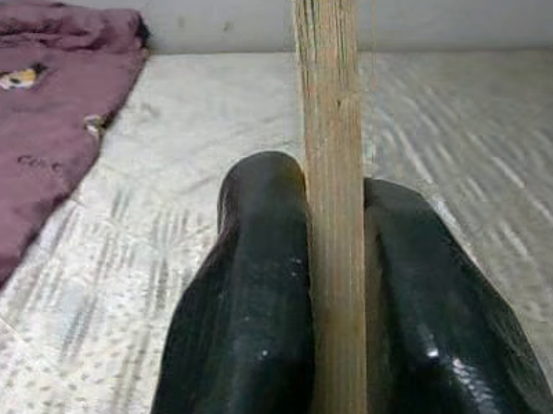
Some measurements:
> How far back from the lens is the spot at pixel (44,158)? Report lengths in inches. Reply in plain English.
Around 35.4 in.
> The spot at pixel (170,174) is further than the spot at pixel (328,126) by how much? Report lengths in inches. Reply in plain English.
My estimate is 32.5 in.
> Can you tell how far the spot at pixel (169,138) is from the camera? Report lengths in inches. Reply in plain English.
Roughly 40.1 in.
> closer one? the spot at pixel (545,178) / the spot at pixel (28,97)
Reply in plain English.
That's the spot at pixel (545,178).
